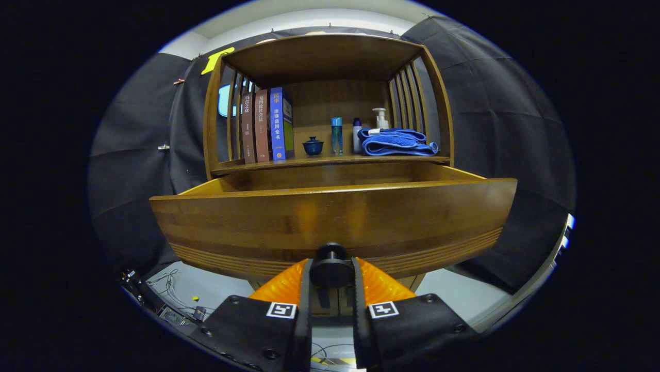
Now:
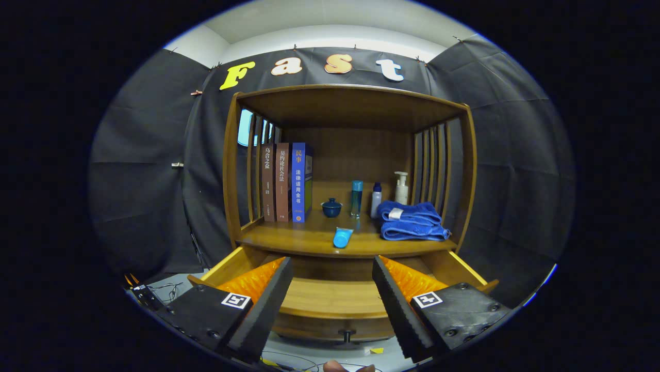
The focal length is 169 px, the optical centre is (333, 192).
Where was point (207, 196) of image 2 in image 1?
[194, 174]
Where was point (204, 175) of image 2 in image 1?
[190, 154]
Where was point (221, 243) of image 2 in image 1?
hidden
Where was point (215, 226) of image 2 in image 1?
hidden
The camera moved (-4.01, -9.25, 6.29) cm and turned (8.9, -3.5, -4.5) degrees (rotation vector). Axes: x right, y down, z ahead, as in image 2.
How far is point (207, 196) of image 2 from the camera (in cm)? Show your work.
Same point in image 1: (194, 174)
Lens distortion: too large to triangulate
Estimated depth ≈ 108.2 cm
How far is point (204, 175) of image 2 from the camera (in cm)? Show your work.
Same point in image 1: (190, 154)
Lens distortion: too large to triangulate
Estimated depth ≈ 104.2 cm
